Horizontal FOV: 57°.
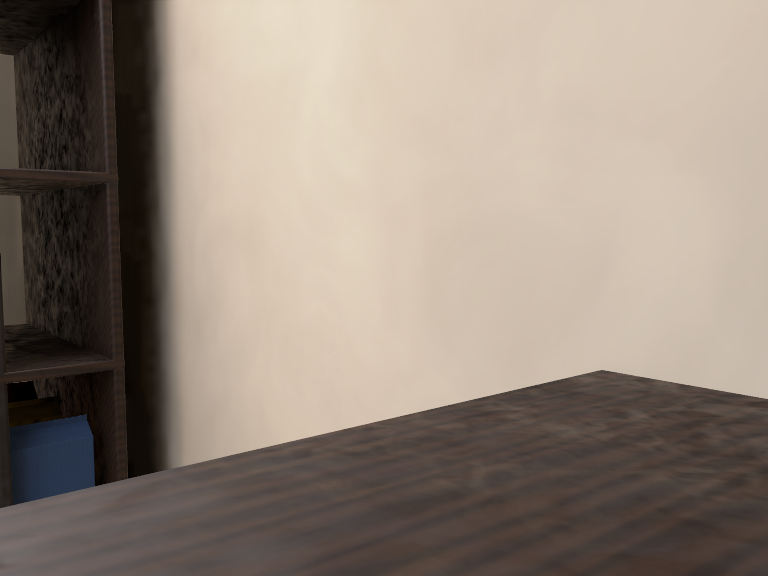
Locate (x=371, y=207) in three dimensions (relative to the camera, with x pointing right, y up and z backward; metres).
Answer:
(-0.021, 0.136, -1.191)

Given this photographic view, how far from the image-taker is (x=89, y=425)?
187.8 cm

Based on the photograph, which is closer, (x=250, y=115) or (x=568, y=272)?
(x=568, y=272)

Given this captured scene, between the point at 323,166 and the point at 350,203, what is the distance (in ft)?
0.35

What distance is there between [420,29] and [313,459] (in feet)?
2.62

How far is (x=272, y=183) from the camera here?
56.42 inches

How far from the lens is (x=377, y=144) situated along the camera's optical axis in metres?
1.17

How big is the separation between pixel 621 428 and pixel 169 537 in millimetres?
346

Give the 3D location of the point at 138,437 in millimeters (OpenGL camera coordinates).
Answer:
(-735, -448, -2106)

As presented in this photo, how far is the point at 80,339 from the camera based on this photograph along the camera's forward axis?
6.219 ft

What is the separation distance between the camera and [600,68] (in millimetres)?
842

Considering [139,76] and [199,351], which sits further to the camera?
[139,76]

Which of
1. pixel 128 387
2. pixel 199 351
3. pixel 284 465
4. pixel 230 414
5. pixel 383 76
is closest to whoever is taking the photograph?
pixel 284 465

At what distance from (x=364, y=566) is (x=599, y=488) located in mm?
166

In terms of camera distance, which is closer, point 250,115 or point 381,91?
point 381,91

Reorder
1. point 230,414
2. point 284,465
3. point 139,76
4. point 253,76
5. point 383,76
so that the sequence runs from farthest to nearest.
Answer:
point 139,76
point 230,414
point 253,76
point 383,76
point 284,465

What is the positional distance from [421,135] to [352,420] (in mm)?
521

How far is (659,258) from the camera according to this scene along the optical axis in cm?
79.8

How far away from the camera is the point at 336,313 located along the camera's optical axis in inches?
50.68

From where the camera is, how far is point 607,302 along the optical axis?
85.2 cm

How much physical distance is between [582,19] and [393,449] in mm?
619

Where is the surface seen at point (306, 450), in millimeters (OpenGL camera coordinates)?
(-54, -113, -489)

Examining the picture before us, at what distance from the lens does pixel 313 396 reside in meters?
1.36
